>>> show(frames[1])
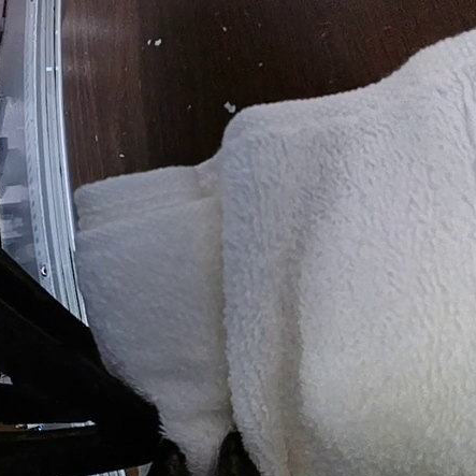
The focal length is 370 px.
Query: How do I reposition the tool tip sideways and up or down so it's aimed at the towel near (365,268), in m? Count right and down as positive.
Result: [0.028, -0.060]
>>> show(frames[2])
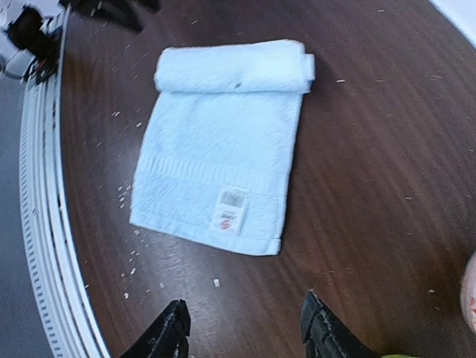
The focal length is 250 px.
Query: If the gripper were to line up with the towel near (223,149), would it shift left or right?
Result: left
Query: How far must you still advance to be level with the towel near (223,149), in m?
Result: 0.199
